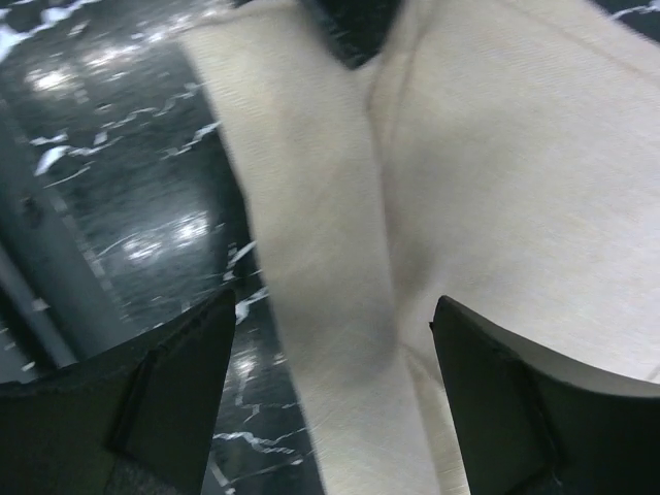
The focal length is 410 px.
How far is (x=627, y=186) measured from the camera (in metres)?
0.161

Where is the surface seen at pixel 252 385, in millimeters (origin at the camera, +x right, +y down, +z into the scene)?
(-36, 58, 175)

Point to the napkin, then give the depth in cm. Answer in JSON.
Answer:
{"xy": [496, 186], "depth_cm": 15.7}

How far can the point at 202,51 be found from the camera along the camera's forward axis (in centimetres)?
13.4

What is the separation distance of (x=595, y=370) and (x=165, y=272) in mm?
142

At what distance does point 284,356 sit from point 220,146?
8.9cm

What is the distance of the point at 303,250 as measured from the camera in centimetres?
15.3

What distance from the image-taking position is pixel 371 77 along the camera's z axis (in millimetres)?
142

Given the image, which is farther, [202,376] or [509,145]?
[509,145]

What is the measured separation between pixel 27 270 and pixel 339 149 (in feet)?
0.429

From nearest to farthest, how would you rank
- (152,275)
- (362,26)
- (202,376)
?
(202,376) < (362,26) < (152,275)

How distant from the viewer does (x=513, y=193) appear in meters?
0.158

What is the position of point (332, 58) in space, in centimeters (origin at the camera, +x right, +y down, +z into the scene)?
(-0.1, -6.7, 13.8)

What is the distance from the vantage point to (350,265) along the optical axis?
0.510 ft

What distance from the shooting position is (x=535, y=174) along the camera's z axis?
15.7 cm

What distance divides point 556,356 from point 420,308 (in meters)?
0.082

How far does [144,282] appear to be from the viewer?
15.7cm

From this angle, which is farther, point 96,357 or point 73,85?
point 73,85
